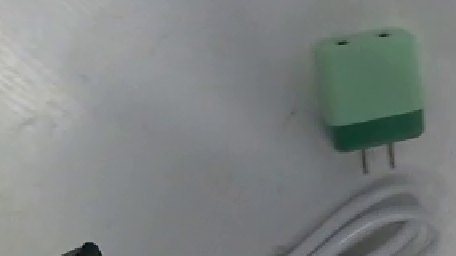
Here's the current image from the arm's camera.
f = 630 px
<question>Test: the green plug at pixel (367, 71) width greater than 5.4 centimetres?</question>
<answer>Nope.</answer>
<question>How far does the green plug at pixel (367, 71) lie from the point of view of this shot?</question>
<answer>25.7 centimetres.</answer>
